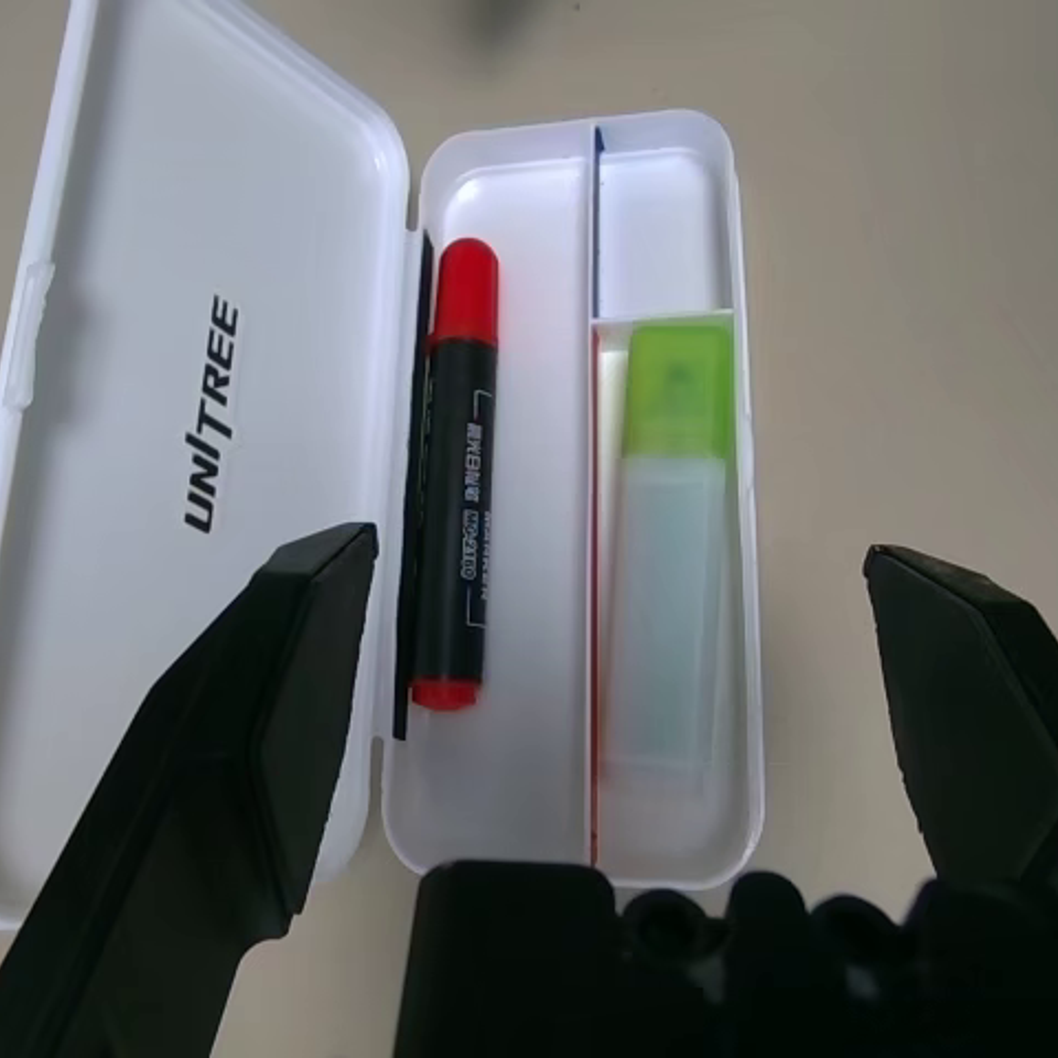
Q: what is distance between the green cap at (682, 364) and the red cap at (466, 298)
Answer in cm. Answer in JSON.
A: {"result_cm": 6}
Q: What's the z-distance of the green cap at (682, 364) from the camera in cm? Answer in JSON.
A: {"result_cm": 22}
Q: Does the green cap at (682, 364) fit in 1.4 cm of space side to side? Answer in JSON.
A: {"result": false}
